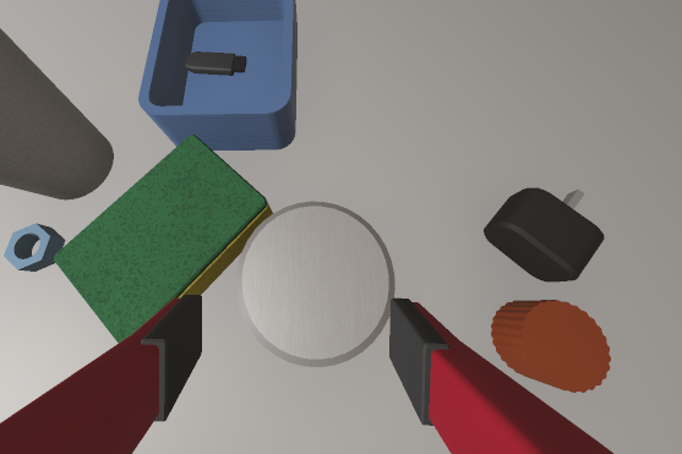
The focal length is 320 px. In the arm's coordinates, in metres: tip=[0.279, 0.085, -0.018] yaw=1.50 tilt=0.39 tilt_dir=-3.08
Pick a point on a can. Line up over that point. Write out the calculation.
Can: pixel (315, 284)
Going straight down, the gripper lands at: (301, 319)
Offset right in the image ≈ 0.007 m
Offset up in the image ≈ 0.017 m
Image right, in the arm's axes = (cos(yaw), sin(yaw)) = (cos(1.50), sin(1.50)) = (0.071, 0.997)
Image up, in the arm's axes = (-sin(yaw), cos(yaw)) = (-0.997, 0.071)
Move = offset right × image right + offset up × image up = 0.007 × (0.071, 0.997) + 0.017 × (-0.997, 0.071) = (-0.016, 0.008) m
Target = tip + move = (0.279, 0.085) + (-0.016, 0.008) = (0.263, 0.093) m
Distance to move = √((-0.016)² + 0.008²) = 0.018 m
Lined up to begin with (within 0.02 m)? 0.018 < 0.02, so yes
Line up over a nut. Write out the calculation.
Nut: pixel (26, 245)
Going straight down, the gripper lands at: (301, 319)
Offset right in the image ≈ -0.183 m
Offset up in the image ≈ 0.041 m
Image right, in the arm's axes = (cos(yaw), sin(yaw)) = (cos(1.50), sin(1.50)) = (0.071, 0.997)
Image up, in the arm's axes = (-sin(yaw), cos(yaw)) = (-0.997, 0.071)
Move = offset right × image right + offset up × image up = -0.183 × (0.071, 0.997) + 0.041 × (-0.997, 0.071) = (-0.054, -0.180) m
Target = tip + move = (0.279, 0.085) + (-0.054, -0.180) = (0.225, -0.095) m
Distance to move = √((-0.054)² + (-0.180)²) = 0.188 m
Lined up to begin with (within 0.02 m)? 0.188 ≥ 0.02, so no
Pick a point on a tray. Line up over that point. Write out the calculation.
Tray: pixel (238, 28)
Going straight down, the gripper lands at: (301, 319)
Offset right in the image ≈ -0.058 m
Offset up in the image ≈ 0.225 m
Image right, in the arm's axes = (cos(yaw), sin(yaw)) = (cos(1.50), sin(1.50)) = (0.071, 0.997)
Image up, in the arm's axes = (-sin(yaw), cos(yaw)) = (-0.997, 0.071)
Move = offset right × image right + offset up × image up = -0.058 × (0.071, 0.997) + 0.225 × (-0.997, 0.071) = (-0.228, -0.042) m
Target = tip + move = (0.279, 0.085) + (-0.228, -0.042) = (0.051, 0.043) m
Distance to move = √((-0.228)² + (-0.042)²) = 0.232 m
Lined up to begin with (within 0.02 m)? 0.232 ≥ 0.02, so no
